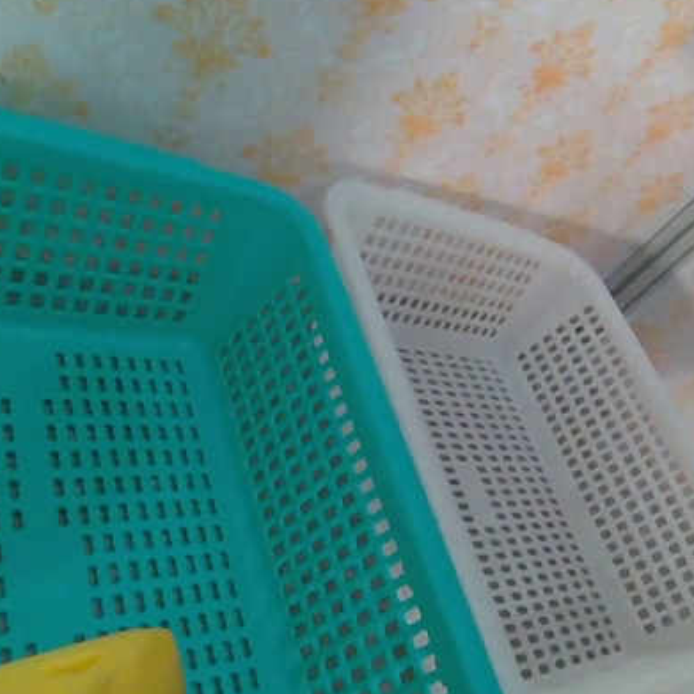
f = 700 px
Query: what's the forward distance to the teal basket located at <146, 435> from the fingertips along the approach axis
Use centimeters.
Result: 25.4 cm
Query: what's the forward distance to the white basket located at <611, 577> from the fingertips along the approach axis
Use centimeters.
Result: 33.8 cm
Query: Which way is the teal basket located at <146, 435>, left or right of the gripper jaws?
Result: left
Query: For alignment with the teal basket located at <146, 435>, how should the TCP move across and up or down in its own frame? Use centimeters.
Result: 16.5 cm to the left; 10.6 cm down
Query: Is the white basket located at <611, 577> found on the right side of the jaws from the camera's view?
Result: yes
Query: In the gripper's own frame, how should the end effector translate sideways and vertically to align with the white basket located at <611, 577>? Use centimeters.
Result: 11.4 cm to the right; 26.9 cm down
